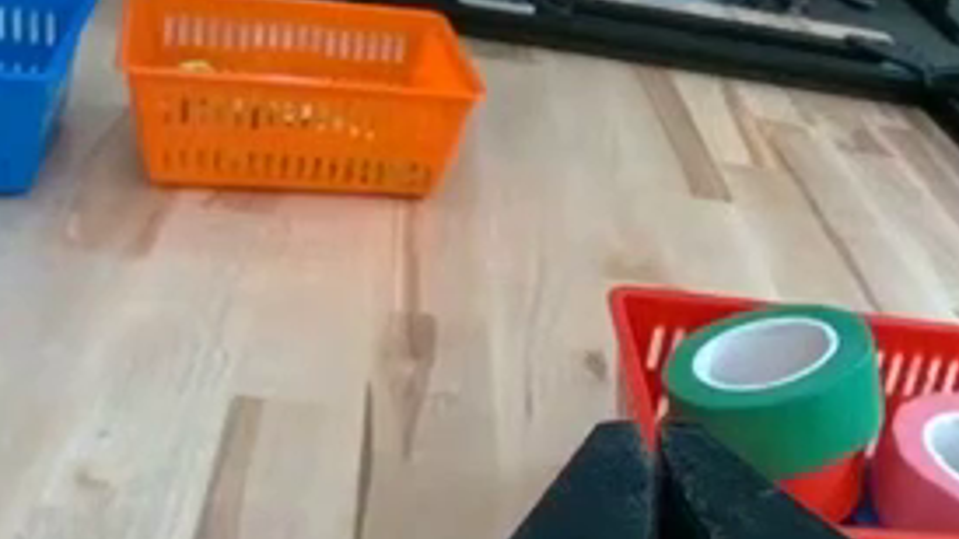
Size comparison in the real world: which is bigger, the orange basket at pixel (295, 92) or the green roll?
the orange basket
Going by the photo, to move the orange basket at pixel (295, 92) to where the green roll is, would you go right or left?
right
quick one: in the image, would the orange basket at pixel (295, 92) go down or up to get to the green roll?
down
